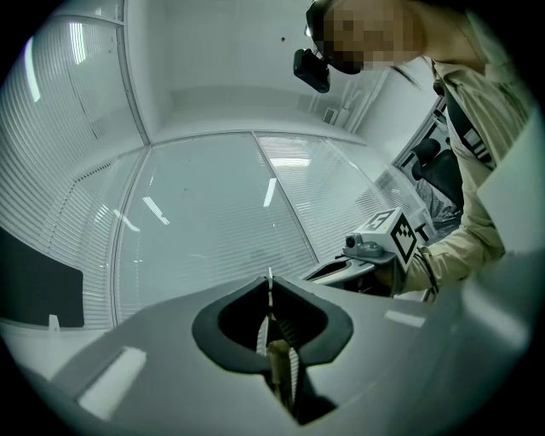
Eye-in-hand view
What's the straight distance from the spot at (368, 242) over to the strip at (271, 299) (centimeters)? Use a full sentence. The vector from the spot at (368, 242) to the strip at (271, 299) has a length of 15.2 centimeters.
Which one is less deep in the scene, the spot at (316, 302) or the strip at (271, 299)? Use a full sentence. From the camera's viewpoint, the closer of the spot at (316, 302) and the strip at (271, 299) is the spot at (316, 302).
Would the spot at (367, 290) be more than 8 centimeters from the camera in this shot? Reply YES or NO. YES
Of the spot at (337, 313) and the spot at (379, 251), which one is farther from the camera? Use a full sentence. From the camera's viewpoint, the farther of the spot at (379, 251) and the spot at (337, 313) is the spot at (379, 251).
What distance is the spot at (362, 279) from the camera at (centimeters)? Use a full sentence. Along the camera's viewing axis, the spot at (362, 279) is 13.3 centimeters out.
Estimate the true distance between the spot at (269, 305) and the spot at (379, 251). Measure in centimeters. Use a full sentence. Between the spot at (269, 305) and the spot at (379, 251), the distance is 14.6 centimeters.
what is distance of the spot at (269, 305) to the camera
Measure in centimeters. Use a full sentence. The camera sees the spot at (269, 305) at a depth of 10.0 centimeters.
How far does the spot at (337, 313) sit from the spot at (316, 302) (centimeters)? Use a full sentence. In the real scene, the spot at (316, 302) and the spot at (337, 313) are separated by 1.7 centimeters, point to point.
